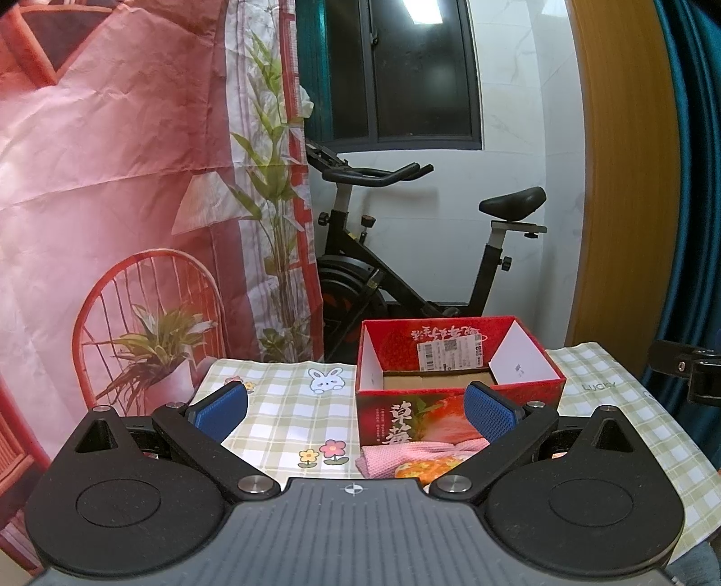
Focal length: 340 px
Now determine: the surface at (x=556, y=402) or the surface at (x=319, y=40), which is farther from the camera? The surface at (x=319, y=40)
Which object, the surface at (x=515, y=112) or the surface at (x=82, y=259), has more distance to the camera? The surface at (x=515, y=112)
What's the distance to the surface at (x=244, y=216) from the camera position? ~32.7 in
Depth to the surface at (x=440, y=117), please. ~53.7 in
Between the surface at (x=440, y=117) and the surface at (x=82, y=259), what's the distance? ~59.0 in
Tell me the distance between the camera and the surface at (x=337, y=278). ~52.1 in
